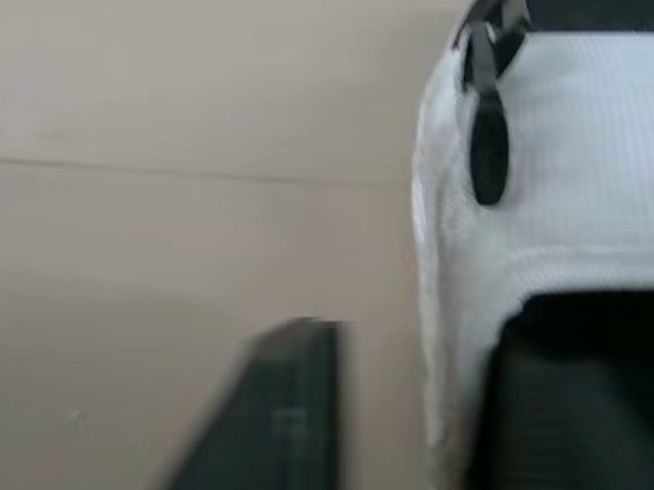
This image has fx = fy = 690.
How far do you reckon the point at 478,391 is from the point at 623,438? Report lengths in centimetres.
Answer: 2.1 cm.
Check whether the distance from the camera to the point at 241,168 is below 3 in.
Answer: Nope.
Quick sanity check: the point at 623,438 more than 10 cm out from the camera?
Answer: Nope.
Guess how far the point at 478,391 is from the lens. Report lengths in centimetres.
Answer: 8.1 cm.
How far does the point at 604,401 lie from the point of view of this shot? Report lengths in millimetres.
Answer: 67 mm.
